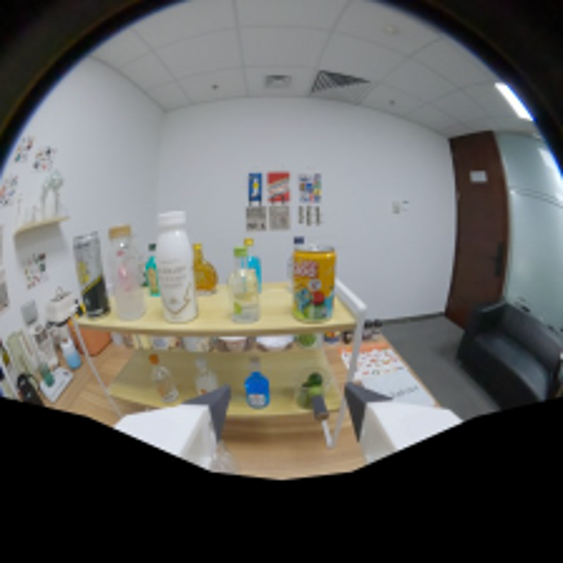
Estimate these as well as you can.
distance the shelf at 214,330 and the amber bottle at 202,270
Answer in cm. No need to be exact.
15 cm

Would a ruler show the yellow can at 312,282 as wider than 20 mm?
Yes

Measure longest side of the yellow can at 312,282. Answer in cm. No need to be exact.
9 cm

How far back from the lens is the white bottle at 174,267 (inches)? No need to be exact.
10 in

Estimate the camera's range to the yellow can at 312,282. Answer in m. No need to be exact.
0.26 m

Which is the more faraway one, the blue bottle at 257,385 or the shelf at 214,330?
The blue bottle

